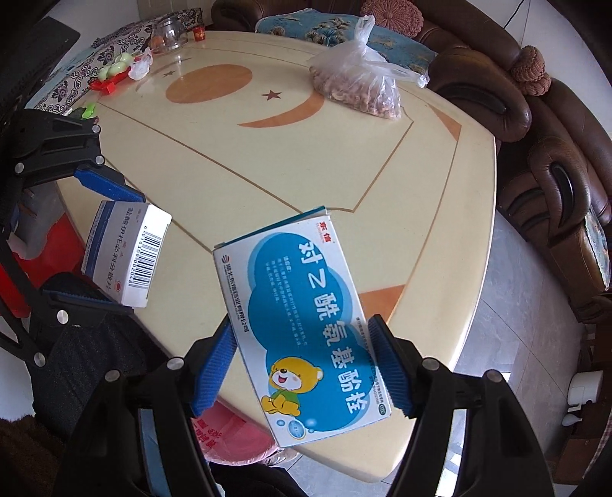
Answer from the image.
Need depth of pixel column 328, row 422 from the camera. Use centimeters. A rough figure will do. 9 cm
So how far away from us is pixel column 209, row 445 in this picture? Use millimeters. 341 mm
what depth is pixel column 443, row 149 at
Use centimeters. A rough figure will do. 35 cm
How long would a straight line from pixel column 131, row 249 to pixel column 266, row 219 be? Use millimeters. 176 mm
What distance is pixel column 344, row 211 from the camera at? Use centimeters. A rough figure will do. 28 cm
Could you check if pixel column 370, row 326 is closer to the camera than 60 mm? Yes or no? no
